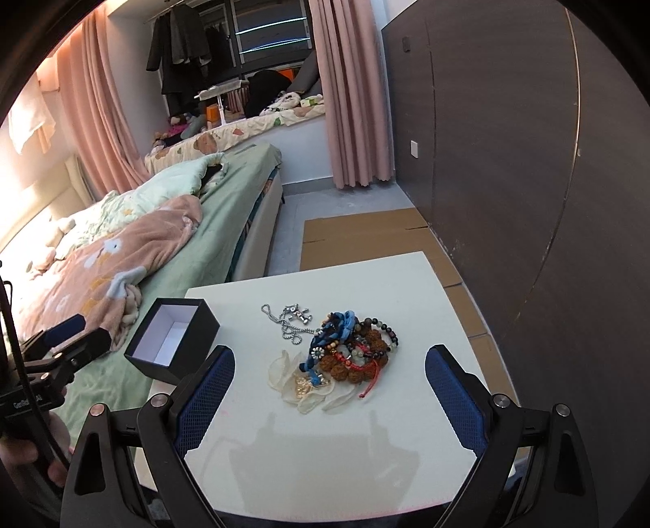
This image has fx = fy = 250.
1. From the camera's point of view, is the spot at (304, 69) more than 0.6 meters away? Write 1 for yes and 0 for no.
1
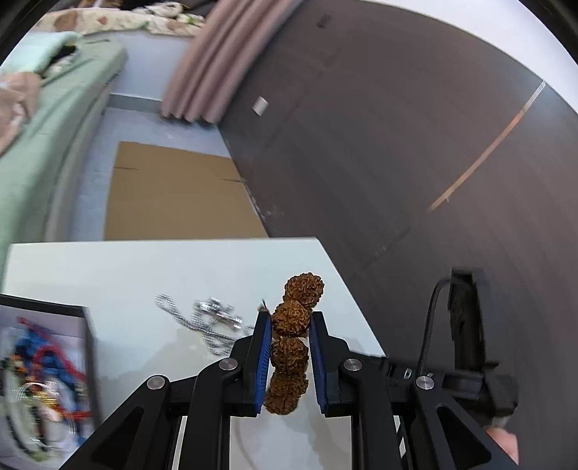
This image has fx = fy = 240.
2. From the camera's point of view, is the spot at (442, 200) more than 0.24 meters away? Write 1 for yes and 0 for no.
1
